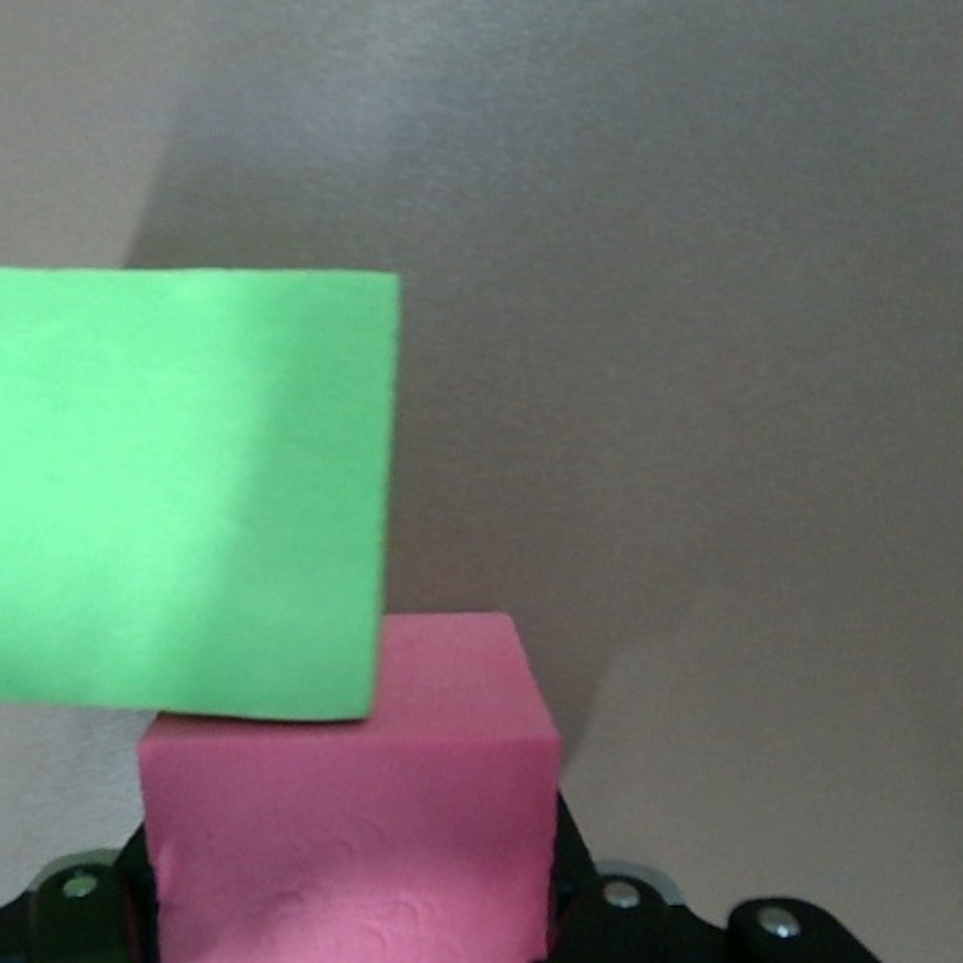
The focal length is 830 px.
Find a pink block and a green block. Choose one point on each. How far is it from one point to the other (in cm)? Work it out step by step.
Pink block: at (354, 872), depth ≈ 12.0 cm
Green block: at (163, 439), depth ≈ 10.9 cm
Difference in the image plane ≈ 6.6 cm
Depth difference = 12.0 - 10.9 = 1.1 cm
Distance = √(difference in the image plane² + depth difference²) = √(6.6² + 1.1²) = 6.7 cm
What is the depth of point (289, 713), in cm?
11.5
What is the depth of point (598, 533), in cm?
17.3
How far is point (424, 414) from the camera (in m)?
0.168
